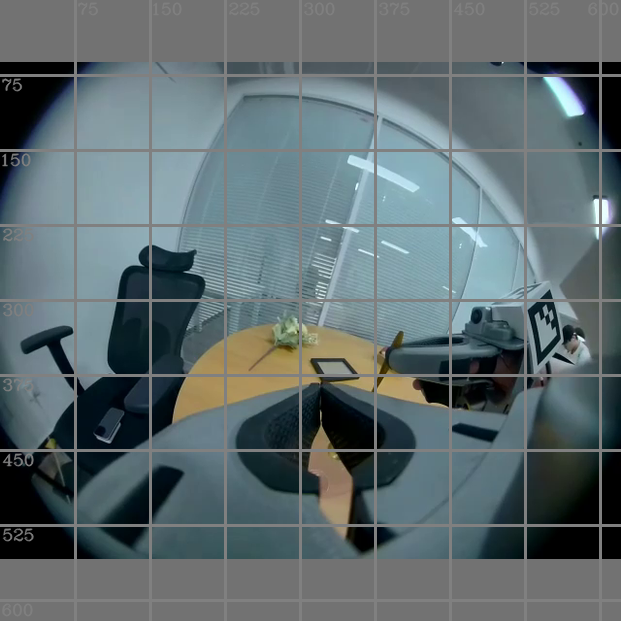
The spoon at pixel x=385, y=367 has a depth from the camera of 5.5 inches.
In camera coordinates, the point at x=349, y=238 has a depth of 31.0 inches.
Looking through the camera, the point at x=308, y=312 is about 35.8 inches away.
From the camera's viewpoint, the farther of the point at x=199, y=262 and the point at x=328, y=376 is the point at x=199, y=262.
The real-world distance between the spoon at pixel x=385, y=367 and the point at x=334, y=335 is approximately 27.2 inches.
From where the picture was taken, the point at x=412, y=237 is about 31.3 inches away.
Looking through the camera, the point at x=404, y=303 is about 35.8 inches away.
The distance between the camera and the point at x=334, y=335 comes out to 32.5 inches.
